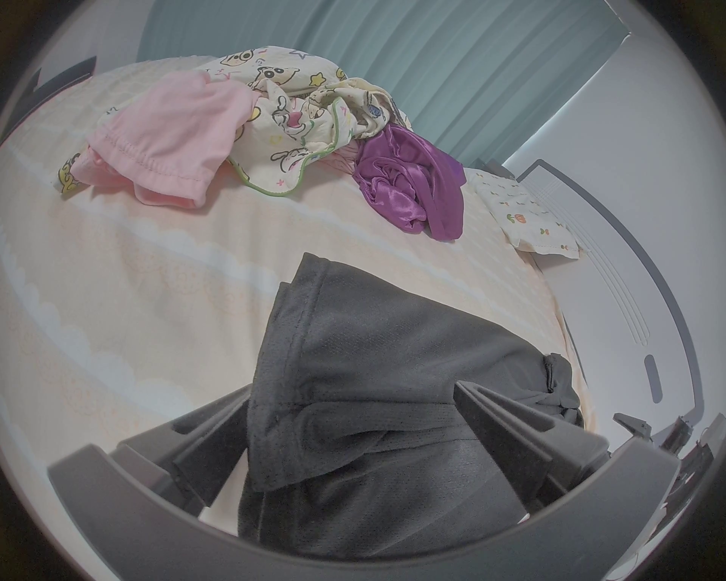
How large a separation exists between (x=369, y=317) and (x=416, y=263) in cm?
10.9

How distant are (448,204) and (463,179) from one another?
10.2 cm

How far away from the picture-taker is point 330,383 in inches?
3.18

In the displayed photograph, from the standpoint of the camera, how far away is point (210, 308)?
0.084 m

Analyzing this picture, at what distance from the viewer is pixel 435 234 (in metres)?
0.242

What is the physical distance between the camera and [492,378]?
0.148m

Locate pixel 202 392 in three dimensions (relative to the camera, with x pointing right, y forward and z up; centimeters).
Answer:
(-7.0, 6.5, -4.4)

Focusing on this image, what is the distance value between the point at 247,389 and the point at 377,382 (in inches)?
2.40

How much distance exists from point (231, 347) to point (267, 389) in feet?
0.100

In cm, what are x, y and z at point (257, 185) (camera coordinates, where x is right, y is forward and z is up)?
(-8.7, 14.0, 8.7)

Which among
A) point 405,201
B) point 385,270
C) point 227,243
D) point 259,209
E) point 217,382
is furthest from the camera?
point 405,201

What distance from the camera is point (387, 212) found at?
0.205 meters

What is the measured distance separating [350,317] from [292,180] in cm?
12.1

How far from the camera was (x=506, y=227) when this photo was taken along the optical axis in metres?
0.576

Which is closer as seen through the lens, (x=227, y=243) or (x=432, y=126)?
(x=227, y=243)

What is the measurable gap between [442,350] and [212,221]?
0.584ft

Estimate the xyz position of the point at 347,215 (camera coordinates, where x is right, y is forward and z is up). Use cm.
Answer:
(-1.4, 17.8, 7.1)

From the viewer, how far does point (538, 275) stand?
66.9 centimetres

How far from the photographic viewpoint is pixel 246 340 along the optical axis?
0.284ft

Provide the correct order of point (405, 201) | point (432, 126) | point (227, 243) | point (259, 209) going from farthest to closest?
point (432, 126) > point (405, 201) > point (259, 209) > point (227, 243)

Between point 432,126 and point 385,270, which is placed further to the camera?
point 432,126

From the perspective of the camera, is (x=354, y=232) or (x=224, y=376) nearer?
(x=224, y=376)

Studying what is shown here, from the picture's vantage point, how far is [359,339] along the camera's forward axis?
3.84 inches
